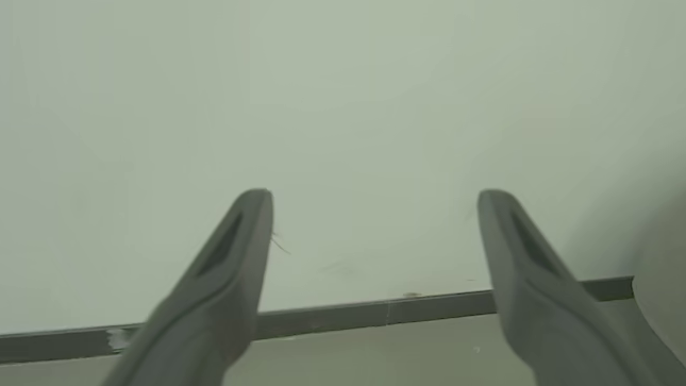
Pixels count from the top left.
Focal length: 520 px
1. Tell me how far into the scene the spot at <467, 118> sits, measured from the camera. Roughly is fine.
approximately 0.61 m
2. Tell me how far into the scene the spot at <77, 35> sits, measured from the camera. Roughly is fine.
approximately 0.50 m
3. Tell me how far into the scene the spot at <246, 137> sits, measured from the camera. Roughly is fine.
approximately 0.59 m
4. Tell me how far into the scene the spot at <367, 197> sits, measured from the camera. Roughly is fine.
approximately 0.67 m
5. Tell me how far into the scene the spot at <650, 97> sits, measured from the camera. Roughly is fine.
approximately 0.61 m
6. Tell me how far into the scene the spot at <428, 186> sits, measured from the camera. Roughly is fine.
approximately 0.67 m
